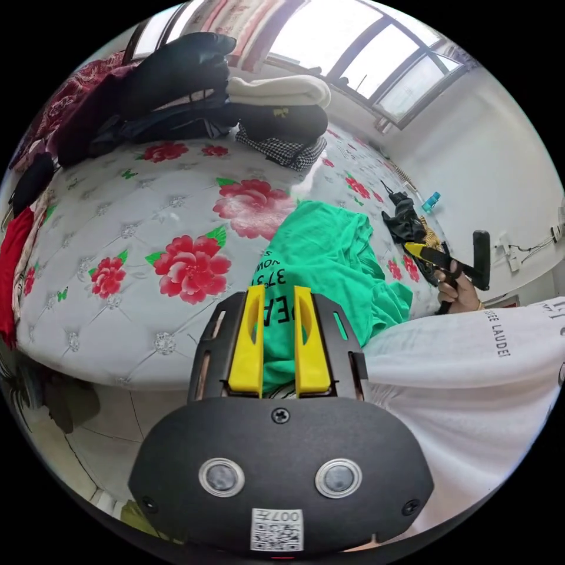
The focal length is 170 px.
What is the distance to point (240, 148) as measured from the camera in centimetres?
45.9

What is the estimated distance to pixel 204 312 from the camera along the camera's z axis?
0.866 ft

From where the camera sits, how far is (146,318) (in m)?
0.219

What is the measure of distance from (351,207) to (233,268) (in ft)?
1.713

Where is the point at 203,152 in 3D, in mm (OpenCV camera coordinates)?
(-264, -445, 393)

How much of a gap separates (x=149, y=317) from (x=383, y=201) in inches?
43.35

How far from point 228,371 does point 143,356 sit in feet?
0.837

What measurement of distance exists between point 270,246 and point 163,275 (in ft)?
0.727

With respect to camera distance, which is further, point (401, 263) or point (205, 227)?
point (401, 263)

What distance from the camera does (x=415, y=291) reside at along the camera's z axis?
0.578m

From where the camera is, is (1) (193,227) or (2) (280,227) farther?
(2) (280,227)

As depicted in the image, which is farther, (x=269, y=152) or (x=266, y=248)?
(x=269, y=152)

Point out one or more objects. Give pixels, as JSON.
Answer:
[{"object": "green t-shirt", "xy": [330, 252]}, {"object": "flowered bed cover", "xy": [118, 235]}, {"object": "blue bottle", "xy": [431, 201]}]

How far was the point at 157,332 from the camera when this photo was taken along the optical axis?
22.0 centimetres

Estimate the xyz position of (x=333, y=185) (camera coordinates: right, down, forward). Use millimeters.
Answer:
(197, -417, 582)

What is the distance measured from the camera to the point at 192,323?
0.814ft

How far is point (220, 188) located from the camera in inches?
14.39

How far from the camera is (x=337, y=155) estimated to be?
2.530 ft
